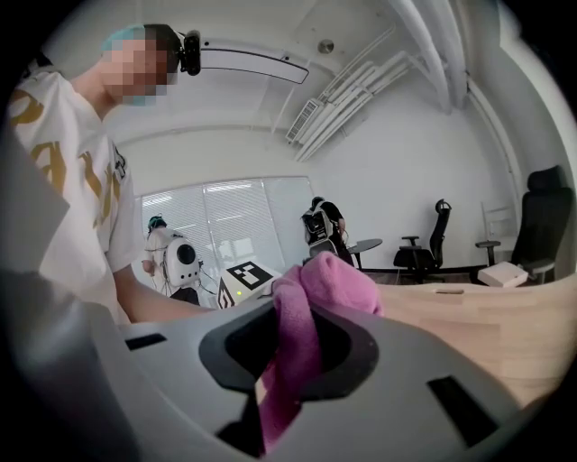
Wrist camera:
- farther from viewpoint point x=399, y=215 vs point x=213, y=167: Point x=213, y=167.
- depth of point x=206, y=160: 2.1 metres.
- closer to camera (point x=171, y=174 vs point x=277, y=161): Point x=171, y=174.
- point x=349, y=205 to point x=407, y=182 depth separation: 0.9 metres.
- distance between point x=171, y=174 and point x=213, y=167: 0.8 metres.
